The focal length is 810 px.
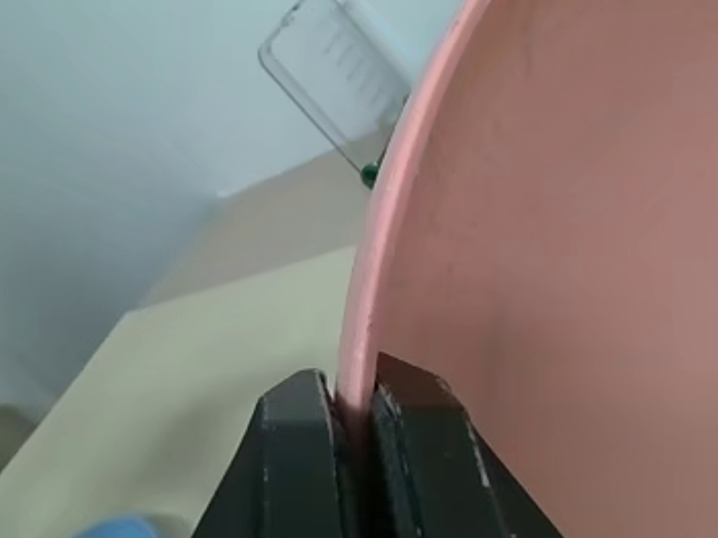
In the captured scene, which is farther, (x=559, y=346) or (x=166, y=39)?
(x=166, y=39)

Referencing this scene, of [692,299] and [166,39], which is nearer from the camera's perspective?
[692,299]

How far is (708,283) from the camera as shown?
5.84 inches

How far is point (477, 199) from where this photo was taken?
119 millimetres

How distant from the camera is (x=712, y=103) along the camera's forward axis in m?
0.151

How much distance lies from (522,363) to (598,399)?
17 mm

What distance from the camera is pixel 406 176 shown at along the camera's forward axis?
0.089m

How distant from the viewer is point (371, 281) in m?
0.087

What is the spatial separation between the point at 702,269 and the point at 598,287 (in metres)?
0.026

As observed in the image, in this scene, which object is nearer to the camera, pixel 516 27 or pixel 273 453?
pixel 273 453

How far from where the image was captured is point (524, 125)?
12.4cm

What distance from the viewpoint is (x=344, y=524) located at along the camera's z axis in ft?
0.216

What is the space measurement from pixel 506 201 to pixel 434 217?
0.015 m

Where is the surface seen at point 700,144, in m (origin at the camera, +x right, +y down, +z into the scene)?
(0.059, -0.021, 0.150)

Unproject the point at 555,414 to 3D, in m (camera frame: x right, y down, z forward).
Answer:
(0.030, 0.022, 0.126)

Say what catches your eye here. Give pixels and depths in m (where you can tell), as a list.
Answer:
- beige worktop (217,401)
- round pink plate (690,277): 0.146 m

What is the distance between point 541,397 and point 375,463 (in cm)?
5.3

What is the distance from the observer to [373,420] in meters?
0.082
